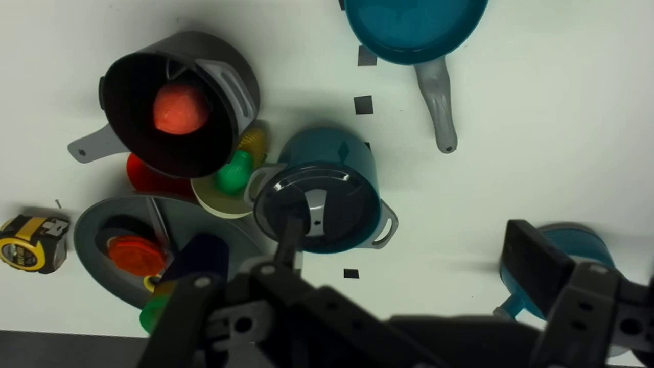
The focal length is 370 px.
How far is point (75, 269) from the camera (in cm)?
54.9
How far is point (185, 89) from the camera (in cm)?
33.9
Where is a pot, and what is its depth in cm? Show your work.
Position in the image: (332, 145)
Edges: (257, 223), (376, 176)
Size in the image = √((376 − 257)² + (223 − 176)²) = 128 px
Physical size ≈ 12.0 cm
Distance from the camera = focal length × physical size / size in the image = 370 × 12.0 / 128 = 34.7 cm
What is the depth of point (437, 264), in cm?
50.0
